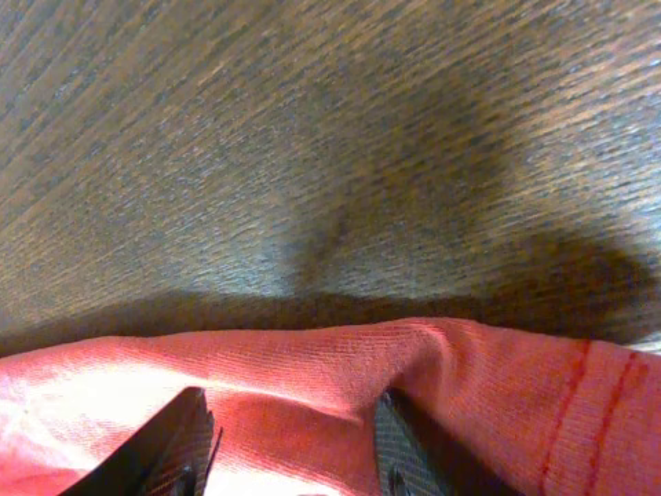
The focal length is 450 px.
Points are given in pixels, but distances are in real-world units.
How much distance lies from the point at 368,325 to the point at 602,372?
4.0 cm

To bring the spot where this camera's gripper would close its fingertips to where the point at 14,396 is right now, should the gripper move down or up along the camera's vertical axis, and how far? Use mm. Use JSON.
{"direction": "down", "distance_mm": 21}

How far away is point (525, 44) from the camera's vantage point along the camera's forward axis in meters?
0.063

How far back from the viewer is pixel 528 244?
74 millimetres

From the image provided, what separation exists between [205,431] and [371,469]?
0.036m

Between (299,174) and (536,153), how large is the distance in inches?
1.55

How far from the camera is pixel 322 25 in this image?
0.071m

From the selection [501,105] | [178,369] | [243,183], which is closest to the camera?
[501,105]

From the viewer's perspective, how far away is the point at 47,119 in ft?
0.338

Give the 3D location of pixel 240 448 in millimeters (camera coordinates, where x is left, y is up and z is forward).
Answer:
(22, -49, 108)

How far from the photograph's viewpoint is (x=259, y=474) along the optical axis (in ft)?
0.348

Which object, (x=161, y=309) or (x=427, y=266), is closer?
(x=427, y=266)

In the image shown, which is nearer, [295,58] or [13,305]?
[295,58]

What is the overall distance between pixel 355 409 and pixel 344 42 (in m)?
0.072

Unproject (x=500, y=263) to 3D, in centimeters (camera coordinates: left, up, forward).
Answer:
(-2.8, -0.3, 7.7)

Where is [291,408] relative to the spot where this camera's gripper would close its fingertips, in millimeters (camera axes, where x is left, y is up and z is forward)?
(1, -4, 11)

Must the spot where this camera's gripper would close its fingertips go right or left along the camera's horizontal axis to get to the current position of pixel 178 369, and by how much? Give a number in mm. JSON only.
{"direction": "left", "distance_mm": 31}

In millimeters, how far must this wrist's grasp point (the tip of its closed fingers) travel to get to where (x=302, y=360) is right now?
11

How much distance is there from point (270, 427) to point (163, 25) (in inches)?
3.57

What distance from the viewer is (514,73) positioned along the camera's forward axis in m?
0.065

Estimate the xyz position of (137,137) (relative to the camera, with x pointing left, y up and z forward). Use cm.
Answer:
(4.3, 2.4, 9.5)

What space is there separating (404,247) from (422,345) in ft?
0.063

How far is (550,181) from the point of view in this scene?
0.227 feet

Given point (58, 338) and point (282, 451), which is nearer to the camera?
point (282, 451)

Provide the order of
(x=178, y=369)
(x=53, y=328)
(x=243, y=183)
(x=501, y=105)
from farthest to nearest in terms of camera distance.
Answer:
(x=53, y=328)
(x=178, y=369)
(x=243, y=183)
(x=501, y=105)

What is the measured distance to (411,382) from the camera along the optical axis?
0.089 m

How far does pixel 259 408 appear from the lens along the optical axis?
0.109m
